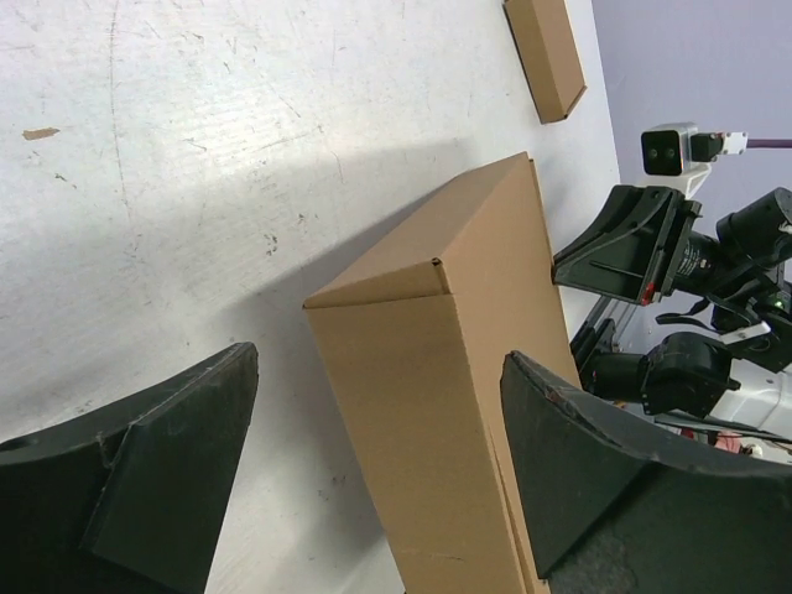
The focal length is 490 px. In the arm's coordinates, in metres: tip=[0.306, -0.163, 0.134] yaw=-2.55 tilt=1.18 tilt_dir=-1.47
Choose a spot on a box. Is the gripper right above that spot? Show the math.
Box: at (416, 327)
Spot straight below the gripper: (189, 348)
Error right in the picture ≈ 0.030 m
Error up in the picture ≈ 0.010 m
Picture right, in the arm's axes = (cos(yaw), sin(yaw)) = (cos(-2.55), sin(-2.55)) = (-0.830, -0.558)
Picture up, in the arm's axes = (-sin(yaw), cos(yaw)) = (0.558, -0.830)
Move = error right * picture right + error up * picture up = 0.030 * (-0.830, -0.558) + 0.010 * (0.558, -0.830) = (-0.019, -0.025) m
Goal = tip + move = (0.306, -0.163) + (-0.019, -0.025) = (0.287, -0.188) m
Length of the move = sqrt((-0.019)^2 + (-0.025)^2) = 0.031 m
Lined up (within 0.02 m)? 0.031 >= 0.02, so no
